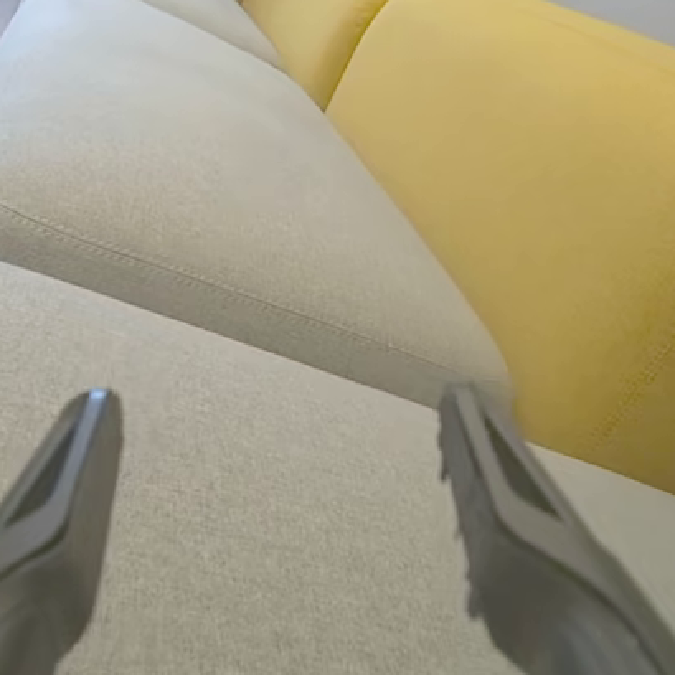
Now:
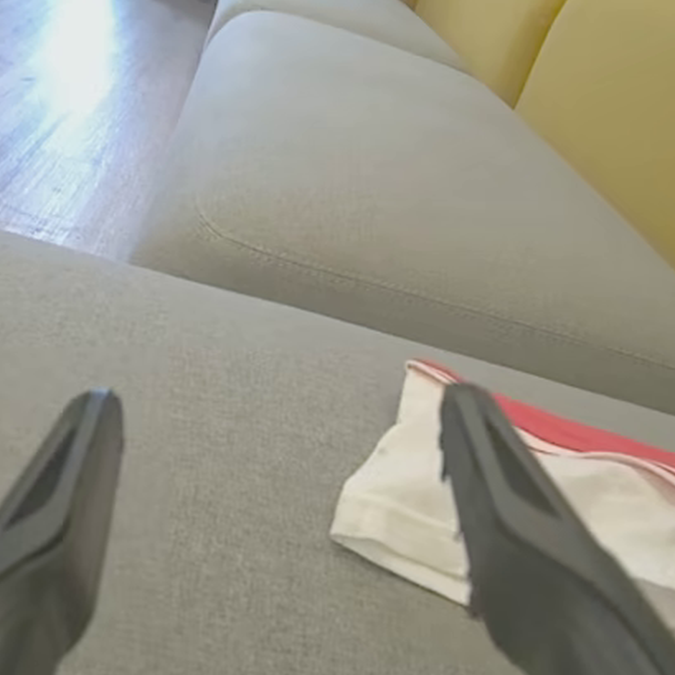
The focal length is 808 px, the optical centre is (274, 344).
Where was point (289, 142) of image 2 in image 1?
[81, 114]
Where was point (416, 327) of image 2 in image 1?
[191, 310]
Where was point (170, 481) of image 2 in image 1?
out of view
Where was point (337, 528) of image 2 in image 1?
hidden
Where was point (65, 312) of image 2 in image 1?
out of view
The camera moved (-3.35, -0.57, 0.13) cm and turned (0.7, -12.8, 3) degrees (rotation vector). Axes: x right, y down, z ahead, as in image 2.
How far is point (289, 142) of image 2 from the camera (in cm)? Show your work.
In image 1: (81, 114)
Lens distortion: small
Without the rotation = (81, 114) rotated by (-0.7, 12.8, -3) degrees = (254, 137)
Shift in x = 254 - 289 = -35 px
Pixels from centre = 254 - 274 = -20 px
Depth = (focal length * move right - pixels from centre * move ahead) / shift = (808 * (-3.35) - (-20) * 0.13) / (-35) = (-2706.8 - (-2.6)) / (-35) = -2704.2 / (-35) = 77.3 cm
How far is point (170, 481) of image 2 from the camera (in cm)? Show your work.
In image 1: out of view, so can't triangulate
Depth by eye: about 29.0 cm
